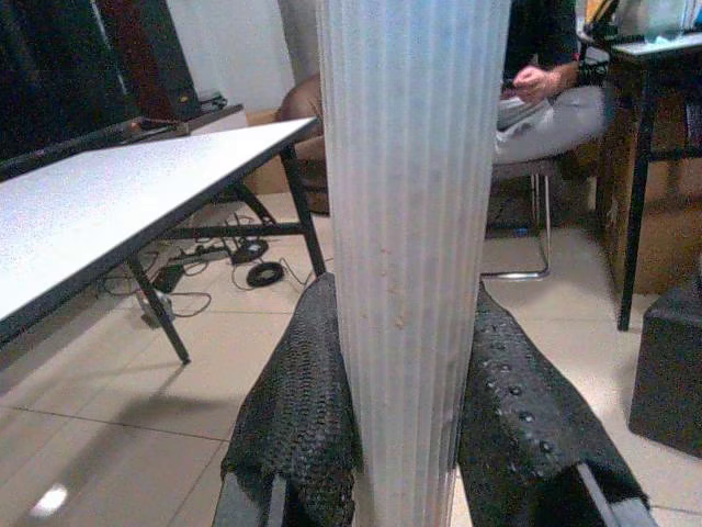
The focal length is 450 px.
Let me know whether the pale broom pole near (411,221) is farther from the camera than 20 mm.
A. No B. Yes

B. Yes

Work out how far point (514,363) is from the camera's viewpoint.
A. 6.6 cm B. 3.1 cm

A. 6.6 cm

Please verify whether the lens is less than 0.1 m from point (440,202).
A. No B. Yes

B. Yes

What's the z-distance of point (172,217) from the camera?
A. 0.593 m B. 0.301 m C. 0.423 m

A. 0.593 m

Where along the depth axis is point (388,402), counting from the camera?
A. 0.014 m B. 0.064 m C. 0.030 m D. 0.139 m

B. 0.064 m

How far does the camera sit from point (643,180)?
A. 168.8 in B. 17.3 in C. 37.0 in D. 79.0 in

C. 37.0 in

